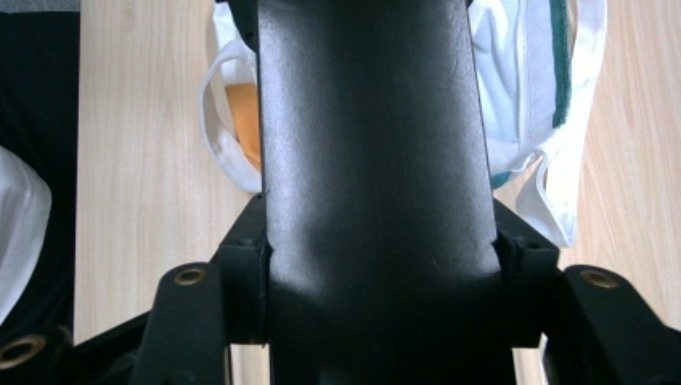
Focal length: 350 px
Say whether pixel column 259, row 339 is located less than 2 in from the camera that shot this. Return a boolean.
False
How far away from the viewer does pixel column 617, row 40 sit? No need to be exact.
Estimated at 13 in.
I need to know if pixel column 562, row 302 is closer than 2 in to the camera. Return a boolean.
False
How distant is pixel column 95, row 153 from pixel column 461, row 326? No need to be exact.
Approximately 12 in.
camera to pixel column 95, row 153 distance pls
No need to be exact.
Roughly 11 in from the viewpoint.
